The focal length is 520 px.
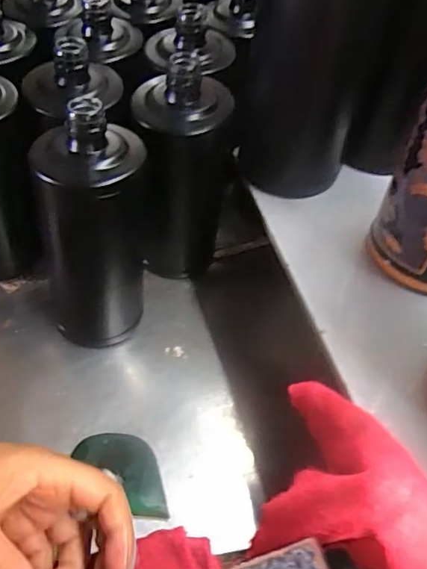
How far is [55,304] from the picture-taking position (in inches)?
18.09

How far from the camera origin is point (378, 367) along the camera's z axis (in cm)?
32.0

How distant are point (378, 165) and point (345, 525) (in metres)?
0.280

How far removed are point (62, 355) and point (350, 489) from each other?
26.2 cm

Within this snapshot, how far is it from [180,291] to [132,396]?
12.1 centimetres

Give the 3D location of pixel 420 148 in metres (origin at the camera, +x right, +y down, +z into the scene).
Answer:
(0.111, -0.074, 0.304)

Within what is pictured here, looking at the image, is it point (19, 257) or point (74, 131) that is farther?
point (19, 257)

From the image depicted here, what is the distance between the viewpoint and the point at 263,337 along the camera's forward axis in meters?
0.539

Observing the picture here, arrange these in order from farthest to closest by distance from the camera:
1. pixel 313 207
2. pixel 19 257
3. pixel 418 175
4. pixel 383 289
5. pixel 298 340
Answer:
pixel 298 340, pixel 19 257, pixel 313 207, pixel 383 289, pixel 418 175

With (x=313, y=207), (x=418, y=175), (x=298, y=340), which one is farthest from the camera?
(x=298, y=340)

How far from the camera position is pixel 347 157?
1.398 ft

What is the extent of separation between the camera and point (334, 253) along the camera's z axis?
1.232 feet

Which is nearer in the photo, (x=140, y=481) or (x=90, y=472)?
(x=90, y=472)

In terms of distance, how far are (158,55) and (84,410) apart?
0.302 m

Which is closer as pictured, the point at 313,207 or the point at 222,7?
the point at 313,207

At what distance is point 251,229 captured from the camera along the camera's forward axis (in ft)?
1.824

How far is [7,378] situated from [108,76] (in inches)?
10.23

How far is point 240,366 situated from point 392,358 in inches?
9.84

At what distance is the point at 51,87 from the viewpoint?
380mm

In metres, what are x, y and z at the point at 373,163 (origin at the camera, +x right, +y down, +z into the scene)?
(0.121, -0.094, 0.427)

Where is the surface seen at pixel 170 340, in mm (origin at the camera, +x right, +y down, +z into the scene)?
(-40, 50, 455)

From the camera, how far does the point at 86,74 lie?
0.384 metres

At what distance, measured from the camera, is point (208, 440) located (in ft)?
1.297
